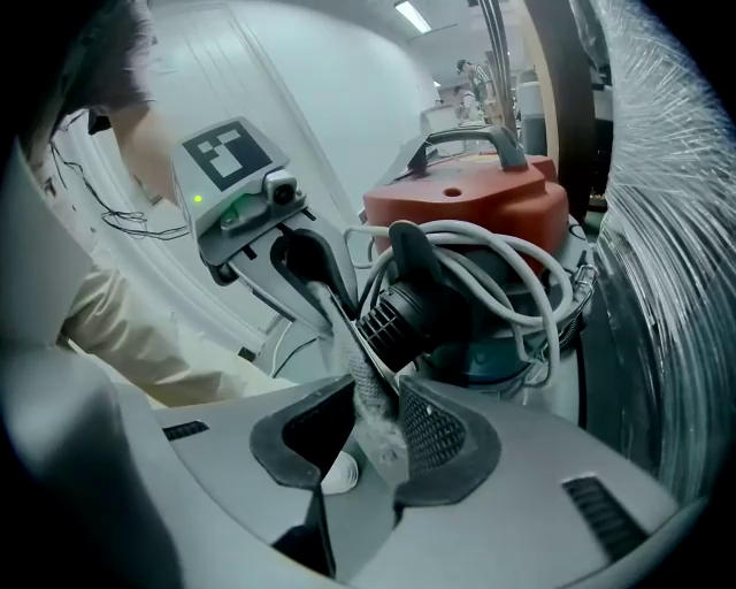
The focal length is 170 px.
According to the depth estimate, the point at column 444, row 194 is 109 mm from the camera.
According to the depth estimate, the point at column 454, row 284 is 110 mm from the camera.
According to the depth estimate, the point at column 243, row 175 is 101 mm from the camera.
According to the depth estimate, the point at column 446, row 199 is 102 mm from the camera.
